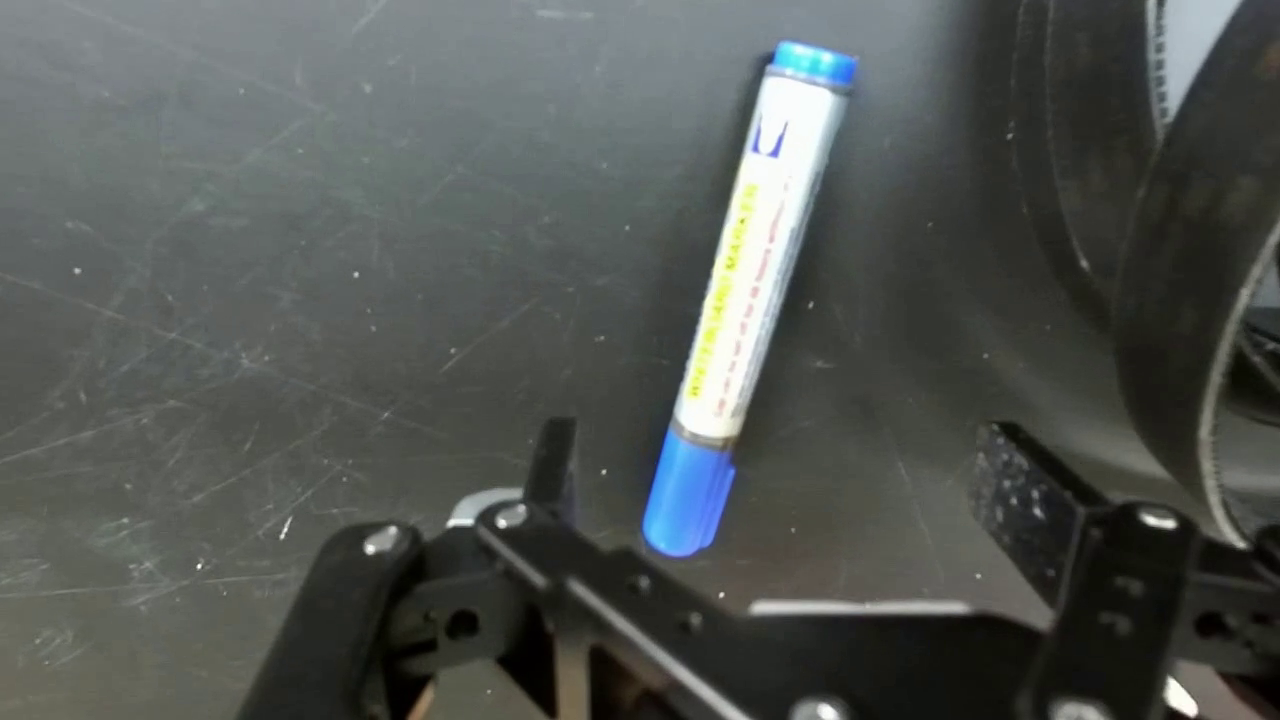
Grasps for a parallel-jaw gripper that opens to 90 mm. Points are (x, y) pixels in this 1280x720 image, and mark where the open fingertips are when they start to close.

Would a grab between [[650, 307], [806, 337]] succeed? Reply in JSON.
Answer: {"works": true}

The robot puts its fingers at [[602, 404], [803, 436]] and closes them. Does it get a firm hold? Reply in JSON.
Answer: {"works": true}

